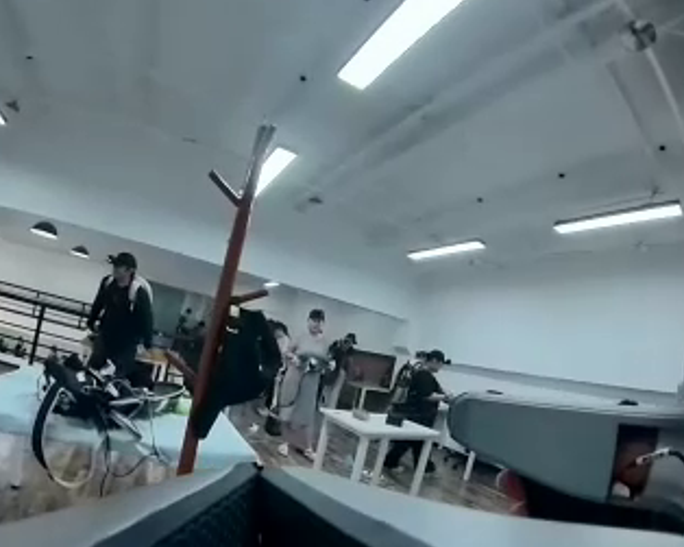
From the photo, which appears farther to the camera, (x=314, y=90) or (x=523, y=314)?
(x=523, y=314)

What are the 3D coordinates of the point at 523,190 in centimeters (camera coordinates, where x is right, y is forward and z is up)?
(221.8, 391.3, 101.2)

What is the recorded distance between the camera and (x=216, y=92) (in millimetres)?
3281

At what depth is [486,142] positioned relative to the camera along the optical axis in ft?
11.018

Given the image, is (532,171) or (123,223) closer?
(532,171)

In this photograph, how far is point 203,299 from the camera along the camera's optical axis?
516.4cm

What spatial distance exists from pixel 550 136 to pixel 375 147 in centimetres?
182.7

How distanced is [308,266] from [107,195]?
3.440 m

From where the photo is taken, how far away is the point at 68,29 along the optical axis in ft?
7.269

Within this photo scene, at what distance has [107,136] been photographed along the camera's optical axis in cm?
396.9

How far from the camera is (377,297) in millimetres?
6097

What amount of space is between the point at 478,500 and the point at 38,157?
729.0cm

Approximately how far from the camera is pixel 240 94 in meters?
3.306

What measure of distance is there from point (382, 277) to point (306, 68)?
13.042 feet

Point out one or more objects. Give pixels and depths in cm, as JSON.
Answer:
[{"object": "stand", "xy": [218, 327], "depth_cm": 59.9}]

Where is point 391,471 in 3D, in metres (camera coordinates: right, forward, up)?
(0.638, 3.416, -2.223)

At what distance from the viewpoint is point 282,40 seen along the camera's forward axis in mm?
2604

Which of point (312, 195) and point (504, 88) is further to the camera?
point (312, 195)
